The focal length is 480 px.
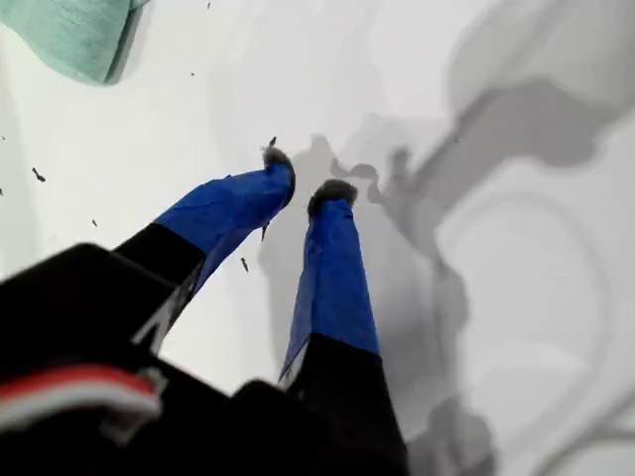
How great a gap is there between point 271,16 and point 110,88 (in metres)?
0.085

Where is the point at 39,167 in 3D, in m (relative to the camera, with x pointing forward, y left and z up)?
(0.240, 0.134, 0.035)

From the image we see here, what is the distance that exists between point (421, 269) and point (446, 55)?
0.064 metres

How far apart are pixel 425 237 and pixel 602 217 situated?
4.7 centimetres

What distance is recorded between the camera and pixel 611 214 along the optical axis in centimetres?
12.8

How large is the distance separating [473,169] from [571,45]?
0.038 metres

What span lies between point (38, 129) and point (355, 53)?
16.7cm

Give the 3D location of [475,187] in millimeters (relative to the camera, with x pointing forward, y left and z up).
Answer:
(142, -47, 15)

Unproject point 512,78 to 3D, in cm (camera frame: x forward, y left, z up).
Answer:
(13.1, -5.3, 4.3)

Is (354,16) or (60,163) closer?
(354,16)

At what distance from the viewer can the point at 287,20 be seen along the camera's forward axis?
157 millimetres

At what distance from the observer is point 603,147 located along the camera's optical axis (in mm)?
125

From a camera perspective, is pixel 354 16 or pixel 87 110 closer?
pixel 354 16

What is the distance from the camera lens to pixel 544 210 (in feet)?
0.442

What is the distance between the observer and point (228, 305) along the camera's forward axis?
203 mm

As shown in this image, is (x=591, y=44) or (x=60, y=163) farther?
(x=60, y=163)

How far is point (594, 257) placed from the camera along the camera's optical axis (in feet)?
0.432

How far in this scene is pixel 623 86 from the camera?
0.121 metres

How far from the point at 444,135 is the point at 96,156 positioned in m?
0.155

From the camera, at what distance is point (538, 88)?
0.129 m

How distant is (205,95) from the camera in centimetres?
18.0
